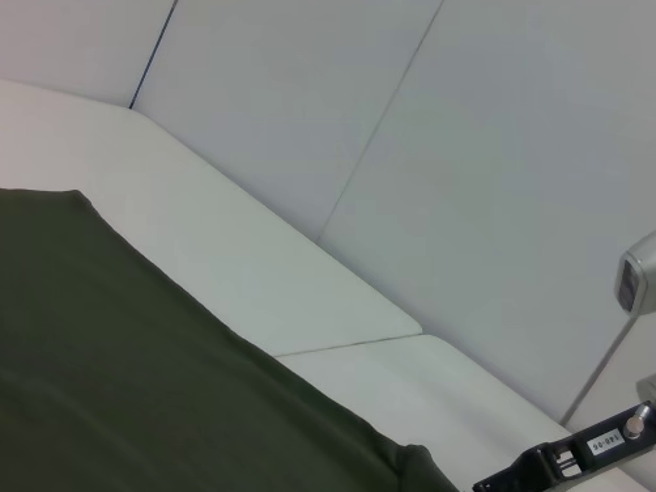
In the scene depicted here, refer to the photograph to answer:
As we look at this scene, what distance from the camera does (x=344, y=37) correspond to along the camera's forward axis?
1.026m

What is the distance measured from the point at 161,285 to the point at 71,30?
508 millimetres

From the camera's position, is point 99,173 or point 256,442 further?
point 99,173

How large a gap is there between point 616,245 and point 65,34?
0.726 meters

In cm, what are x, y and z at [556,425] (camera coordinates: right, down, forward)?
(24.9, 19.7, 87.7)

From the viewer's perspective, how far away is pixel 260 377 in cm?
62.2

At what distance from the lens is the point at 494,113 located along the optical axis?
92.5 centimetres

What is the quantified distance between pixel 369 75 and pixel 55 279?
535 millimetres

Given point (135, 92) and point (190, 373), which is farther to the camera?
point (135, 92)

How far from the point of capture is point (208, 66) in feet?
3.716

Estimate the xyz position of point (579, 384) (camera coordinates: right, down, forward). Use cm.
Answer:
(27.5, 15.1, 87.7)

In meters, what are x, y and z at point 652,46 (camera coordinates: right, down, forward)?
(0.338, -0.208, 0.837)

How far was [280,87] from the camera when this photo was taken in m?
1.075

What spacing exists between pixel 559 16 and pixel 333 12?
0.961ft

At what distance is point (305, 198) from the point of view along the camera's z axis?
3.471 feet

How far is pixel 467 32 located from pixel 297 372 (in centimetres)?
48.6

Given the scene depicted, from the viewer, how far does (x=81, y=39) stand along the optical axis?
1.062m

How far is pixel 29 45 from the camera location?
100.5 cm

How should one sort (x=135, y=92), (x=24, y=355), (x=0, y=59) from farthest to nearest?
(x=135, y=92), (x=0, y=59), (x=24, y=355)

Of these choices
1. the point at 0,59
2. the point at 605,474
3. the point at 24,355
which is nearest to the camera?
the point at 24,355

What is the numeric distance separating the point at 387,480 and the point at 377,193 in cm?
49.7

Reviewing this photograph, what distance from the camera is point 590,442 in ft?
1.823

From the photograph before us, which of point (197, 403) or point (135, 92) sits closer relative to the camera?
point (197, 403)
